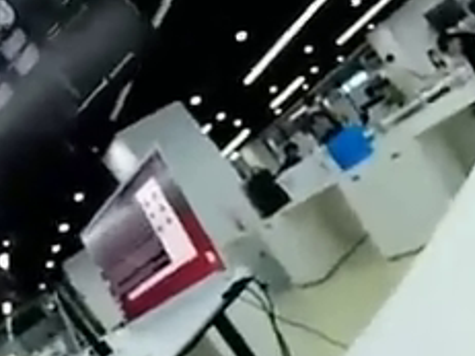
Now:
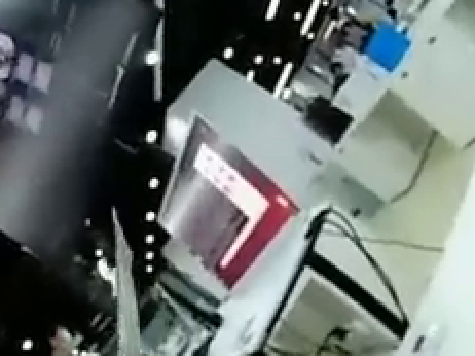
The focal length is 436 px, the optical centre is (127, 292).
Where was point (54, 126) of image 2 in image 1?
[17, 110]
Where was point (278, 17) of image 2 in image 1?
[255, 84]
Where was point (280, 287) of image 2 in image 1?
[185, 335]
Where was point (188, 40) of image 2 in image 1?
[163, 75]
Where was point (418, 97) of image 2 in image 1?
[361, 201]
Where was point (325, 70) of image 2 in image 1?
[279, 148]
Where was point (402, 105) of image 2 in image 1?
[342, 203]
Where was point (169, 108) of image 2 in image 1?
[120, 131]
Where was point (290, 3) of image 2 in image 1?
[272, 75]
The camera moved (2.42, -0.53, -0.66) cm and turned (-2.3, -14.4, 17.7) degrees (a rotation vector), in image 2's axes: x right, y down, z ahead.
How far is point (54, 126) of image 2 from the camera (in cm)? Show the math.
Match in image 1: (17, 110)
Lens distortion: too large to triangulate
Depth by eye ≈ 73.3 cm
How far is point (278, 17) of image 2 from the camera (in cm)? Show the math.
Match in image 1: (255, 84)
Lens distortion: too large to triangulate
Depth by eye ≈ 488.5 cm
